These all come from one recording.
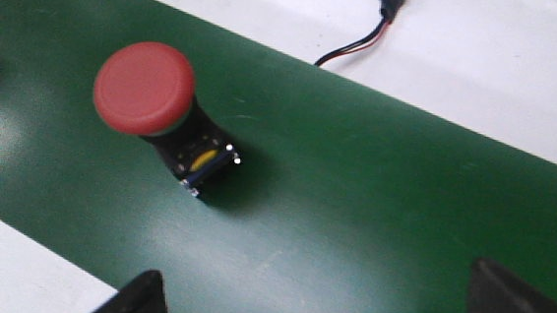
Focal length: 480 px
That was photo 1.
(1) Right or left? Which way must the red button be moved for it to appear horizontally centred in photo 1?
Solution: right
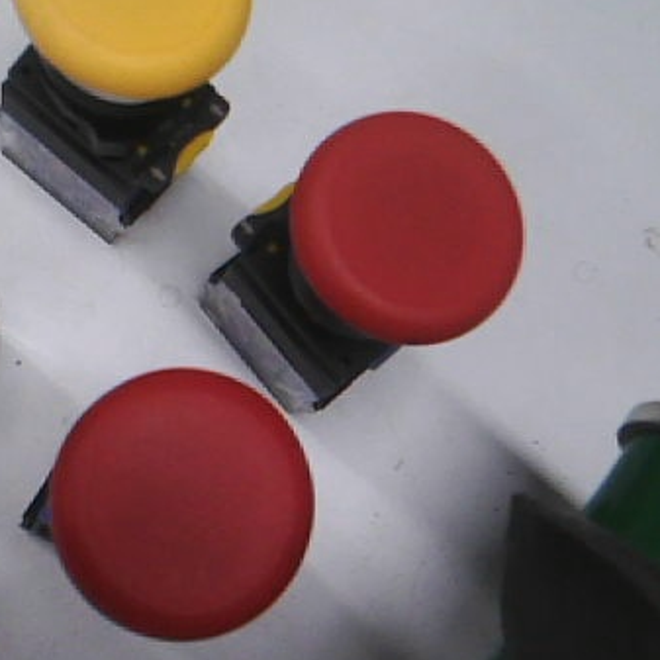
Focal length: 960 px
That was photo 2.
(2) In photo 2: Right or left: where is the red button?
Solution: left
